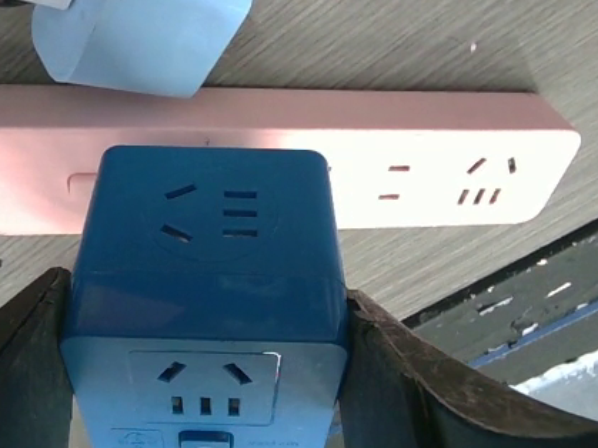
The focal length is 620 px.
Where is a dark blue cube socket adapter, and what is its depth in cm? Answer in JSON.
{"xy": [203, 345], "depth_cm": 12.1}
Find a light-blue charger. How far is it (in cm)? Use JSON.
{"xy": [144, 30], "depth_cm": 15.2}
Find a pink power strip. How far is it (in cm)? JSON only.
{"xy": [443, 159], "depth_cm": 20.7}
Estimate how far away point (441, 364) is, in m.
0.09
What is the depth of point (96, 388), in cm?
13.1
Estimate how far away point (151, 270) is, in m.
0.13
